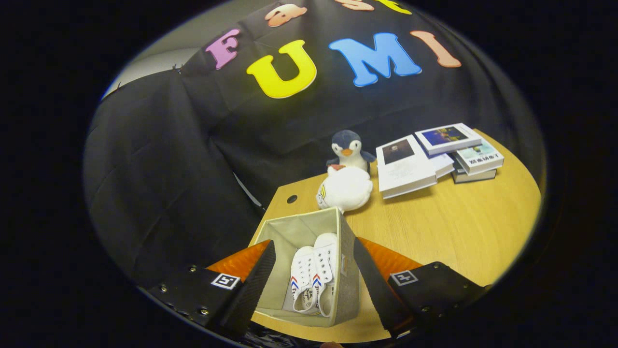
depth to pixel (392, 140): 67 cm.
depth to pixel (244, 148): 84 cm.
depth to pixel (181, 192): 61 cm.
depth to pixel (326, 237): 34 cm.
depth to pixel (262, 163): 88 cm.
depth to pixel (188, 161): 67 cm.
